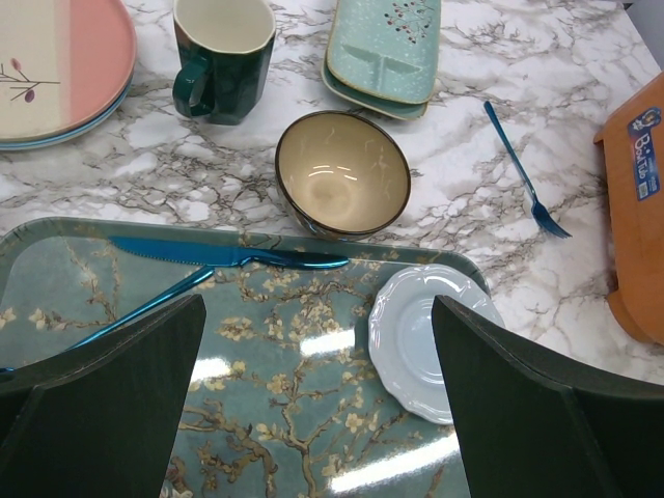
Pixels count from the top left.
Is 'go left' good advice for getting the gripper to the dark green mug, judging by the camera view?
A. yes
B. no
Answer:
A. yes
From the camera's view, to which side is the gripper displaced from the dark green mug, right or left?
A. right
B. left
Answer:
A. right
